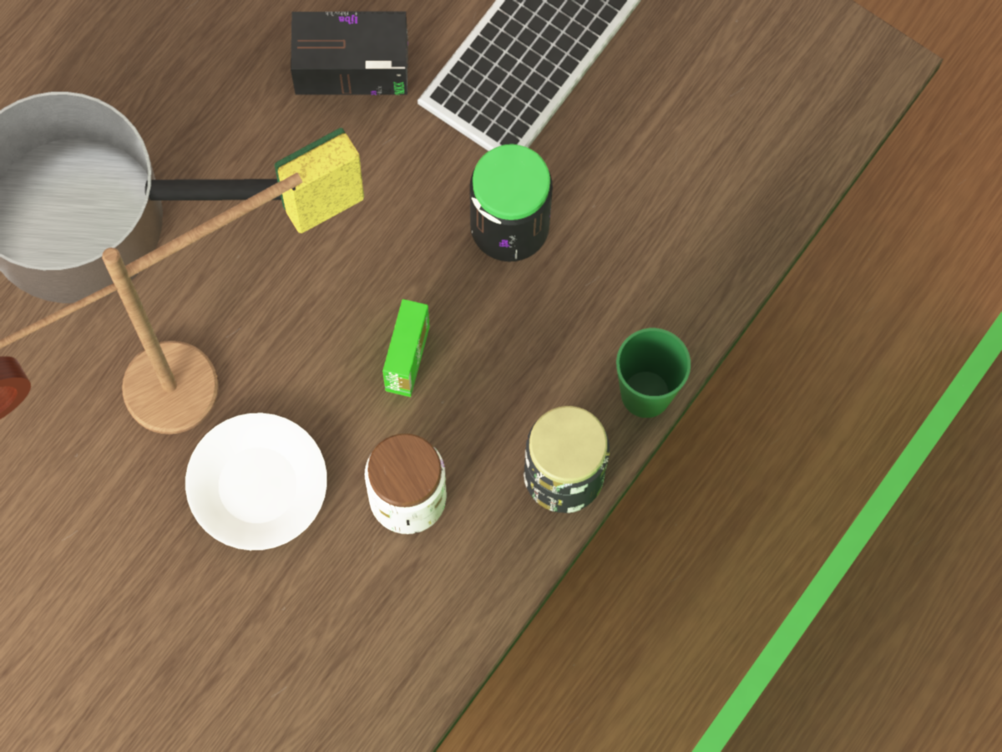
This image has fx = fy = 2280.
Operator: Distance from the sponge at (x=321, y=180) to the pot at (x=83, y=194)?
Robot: 0.45m
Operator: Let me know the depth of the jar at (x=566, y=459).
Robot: 2.28m
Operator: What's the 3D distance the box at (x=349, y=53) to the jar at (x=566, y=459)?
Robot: 0.53m
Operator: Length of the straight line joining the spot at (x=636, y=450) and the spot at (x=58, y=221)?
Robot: 0.68m
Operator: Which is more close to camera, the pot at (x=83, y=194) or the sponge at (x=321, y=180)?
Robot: The sponge
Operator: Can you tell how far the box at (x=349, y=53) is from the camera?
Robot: 2.47m
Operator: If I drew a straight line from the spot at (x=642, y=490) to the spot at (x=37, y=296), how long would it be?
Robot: 0.93m
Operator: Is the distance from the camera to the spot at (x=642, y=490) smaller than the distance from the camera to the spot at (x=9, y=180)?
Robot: No
